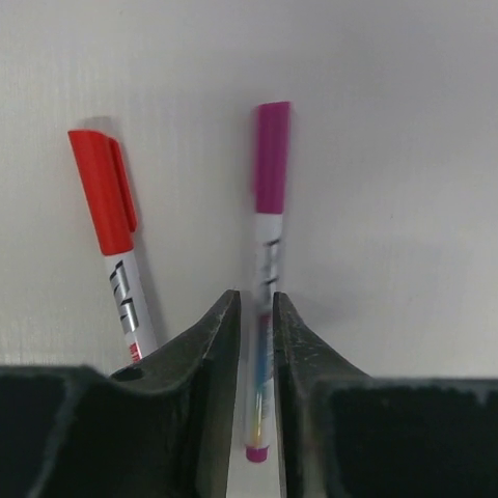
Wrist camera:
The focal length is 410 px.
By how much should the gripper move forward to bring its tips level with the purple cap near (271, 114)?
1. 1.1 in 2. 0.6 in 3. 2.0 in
3.
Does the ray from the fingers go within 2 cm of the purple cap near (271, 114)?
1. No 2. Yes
1.
